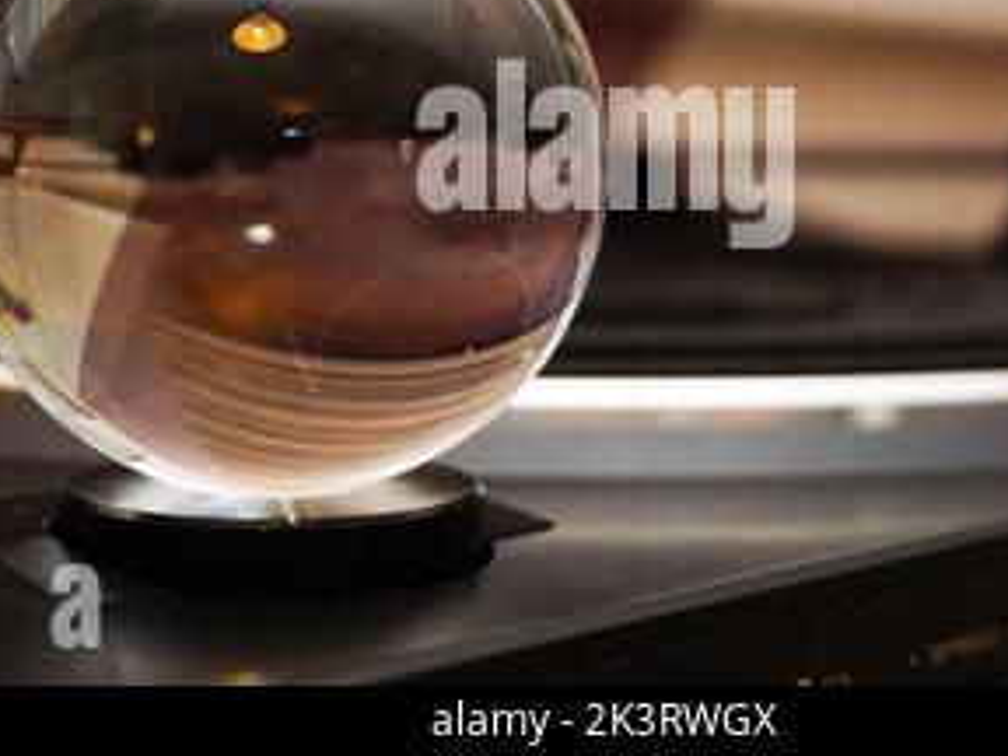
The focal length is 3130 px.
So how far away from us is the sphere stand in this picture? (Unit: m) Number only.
0.382
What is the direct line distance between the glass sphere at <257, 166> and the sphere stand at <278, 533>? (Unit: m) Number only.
0.045
